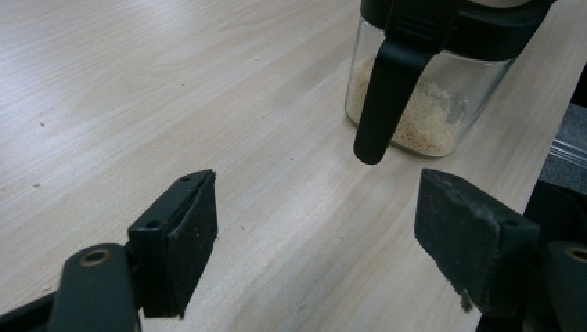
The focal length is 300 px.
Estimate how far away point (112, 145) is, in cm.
18.1
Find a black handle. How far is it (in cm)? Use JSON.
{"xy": [402, 58], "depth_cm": 11.5}
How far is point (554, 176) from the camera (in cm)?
94.6
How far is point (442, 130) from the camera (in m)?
0.161
